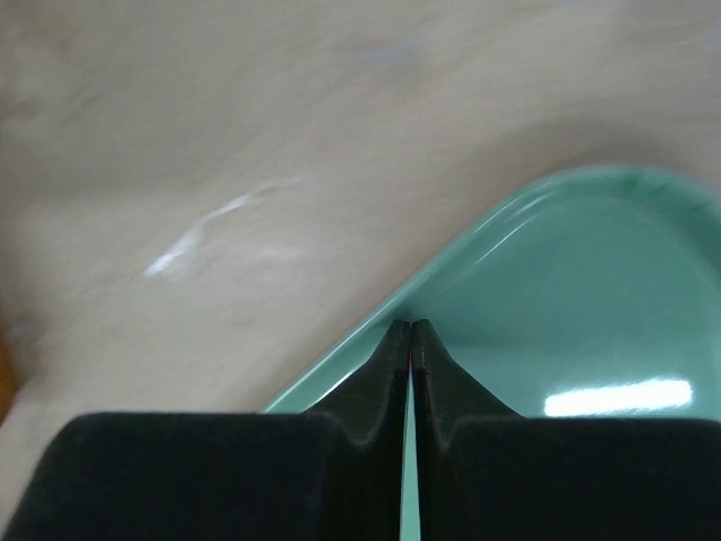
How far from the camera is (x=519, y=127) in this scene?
5.27 inches

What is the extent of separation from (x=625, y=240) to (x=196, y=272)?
5.30 inches

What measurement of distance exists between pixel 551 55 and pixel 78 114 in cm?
14.4

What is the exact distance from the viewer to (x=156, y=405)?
186mm

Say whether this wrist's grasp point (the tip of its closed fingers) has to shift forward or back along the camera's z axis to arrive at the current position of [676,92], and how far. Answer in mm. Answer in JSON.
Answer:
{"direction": "back", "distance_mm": 26}

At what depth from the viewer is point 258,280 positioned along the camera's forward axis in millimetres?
163

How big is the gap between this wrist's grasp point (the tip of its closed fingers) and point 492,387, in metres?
0.04

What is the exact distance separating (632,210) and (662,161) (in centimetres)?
1.6

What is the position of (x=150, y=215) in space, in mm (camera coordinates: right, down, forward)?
(-67, -18, 166)

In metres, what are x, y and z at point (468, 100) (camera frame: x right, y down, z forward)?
(0.030, -0.048, 0.135)

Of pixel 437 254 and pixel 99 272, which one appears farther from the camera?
pixel 99 272

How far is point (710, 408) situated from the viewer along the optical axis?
5.46 inches

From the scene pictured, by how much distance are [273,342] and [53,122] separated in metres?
0.10

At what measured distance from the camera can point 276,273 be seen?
16.1cm

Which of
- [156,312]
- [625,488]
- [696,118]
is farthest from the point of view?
[156,312]

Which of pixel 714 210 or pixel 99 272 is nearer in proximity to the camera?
pixel 714 210

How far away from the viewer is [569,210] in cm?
13.3

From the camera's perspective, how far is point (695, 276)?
0.13 meters

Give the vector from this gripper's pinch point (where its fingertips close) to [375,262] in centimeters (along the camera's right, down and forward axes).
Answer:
(-1.0, -2.1, 0.5)

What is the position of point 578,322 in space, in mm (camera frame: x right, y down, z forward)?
(67, 16, 142)

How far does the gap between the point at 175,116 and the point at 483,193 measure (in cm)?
9.7

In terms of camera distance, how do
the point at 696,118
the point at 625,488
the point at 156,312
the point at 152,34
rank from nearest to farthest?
1. the point at 625,488
2. the point at 696,118
3. the point at 152,34
4. the point at 156,312

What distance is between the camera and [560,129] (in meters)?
0.13

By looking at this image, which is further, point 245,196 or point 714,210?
point 245,196

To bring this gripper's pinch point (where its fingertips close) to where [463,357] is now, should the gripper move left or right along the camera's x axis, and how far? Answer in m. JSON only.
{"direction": "right", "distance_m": 0.018}

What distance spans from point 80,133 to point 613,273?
0.557ft

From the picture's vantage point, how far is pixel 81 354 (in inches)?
7.33
